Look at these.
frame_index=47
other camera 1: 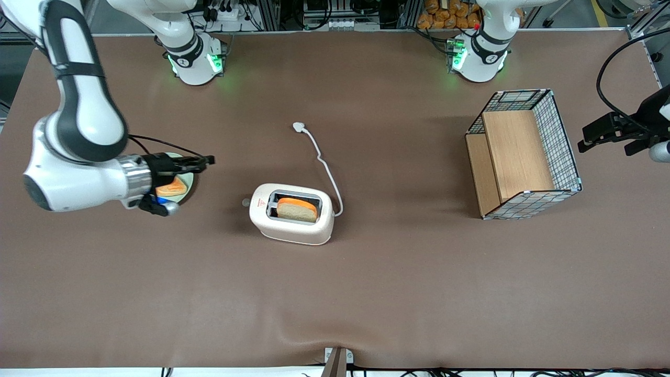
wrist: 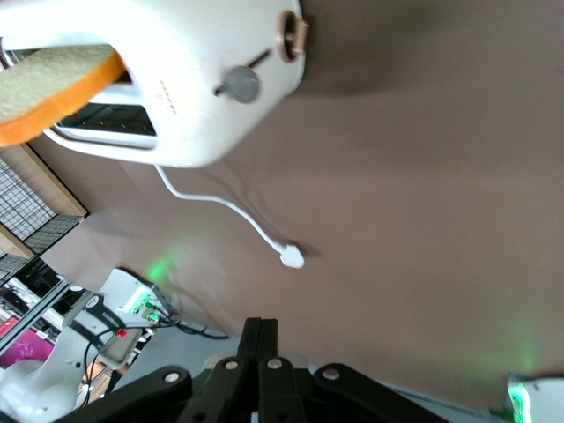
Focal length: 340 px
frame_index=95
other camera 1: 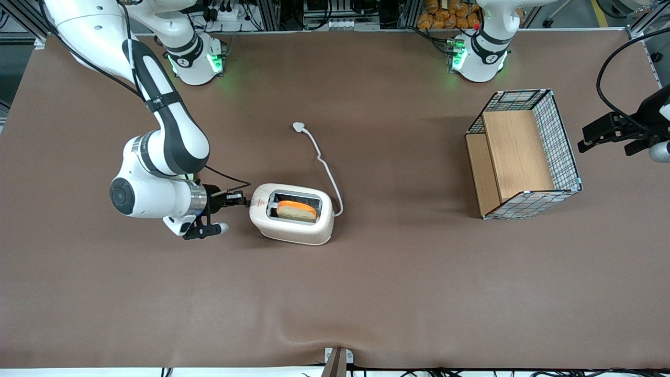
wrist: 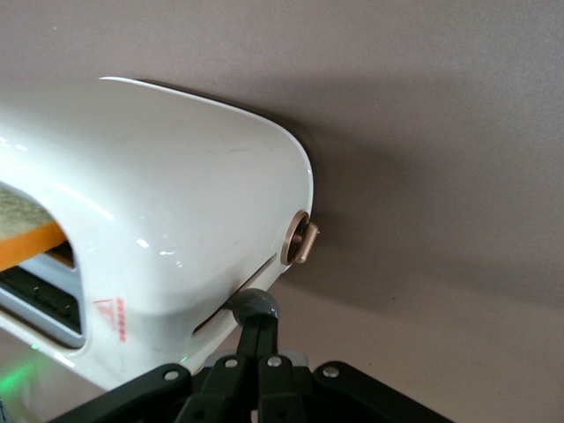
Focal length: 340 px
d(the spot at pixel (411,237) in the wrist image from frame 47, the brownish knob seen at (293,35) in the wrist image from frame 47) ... 10.9 inches
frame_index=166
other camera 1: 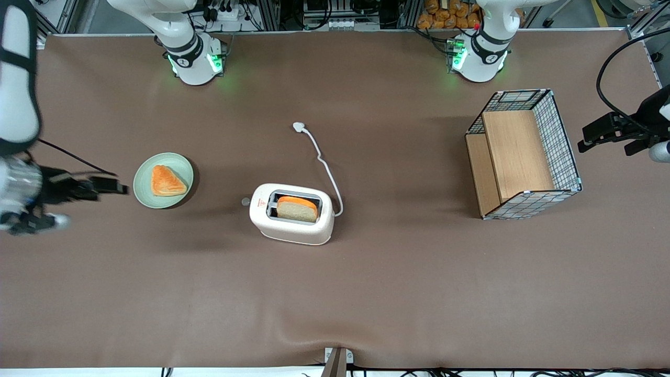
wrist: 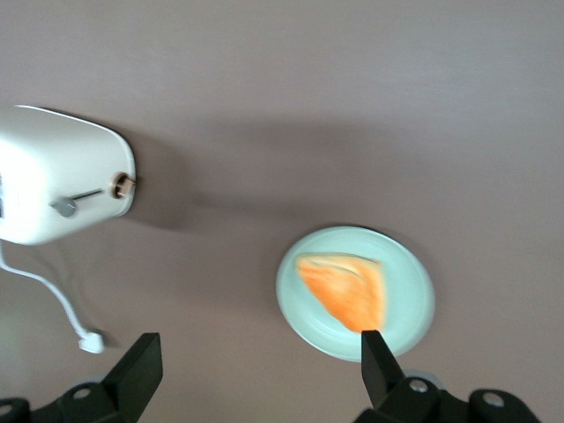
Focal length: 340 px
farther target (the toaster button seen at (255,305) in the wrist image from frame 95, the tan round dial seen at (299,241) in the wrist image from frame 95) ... The tan round dial
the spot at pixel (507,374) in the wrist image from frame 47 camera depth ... 20.9 inches
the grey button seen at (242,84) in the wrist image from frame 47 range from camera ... 8.1 inches
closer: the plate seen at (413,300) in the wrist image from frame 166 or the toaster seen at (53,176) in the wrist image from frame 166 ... The toaster
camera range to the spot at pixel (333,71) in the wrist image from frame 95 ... 9.1 inches
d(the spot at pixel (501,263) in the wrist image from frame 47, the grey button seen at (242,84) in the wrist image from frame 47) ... 14.2 inches
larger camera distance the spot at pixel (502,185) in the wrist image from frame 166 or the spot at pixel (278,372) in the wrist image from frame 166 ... The spot at pixel (278,372) in the wrist image from frame 166
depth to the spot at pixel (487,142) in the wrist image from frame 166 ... 15.0 inches
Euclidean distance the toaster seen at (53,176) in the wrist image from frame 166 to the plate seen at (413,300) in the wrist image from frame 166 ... 18.0 inches
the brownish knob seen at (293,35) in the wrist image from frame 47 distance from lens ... 10.9 inches
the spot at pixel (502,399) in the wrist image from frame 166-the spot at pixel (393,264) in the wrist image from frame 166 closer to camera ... The spot at pixel (502,399) in the wrist image from frame 166
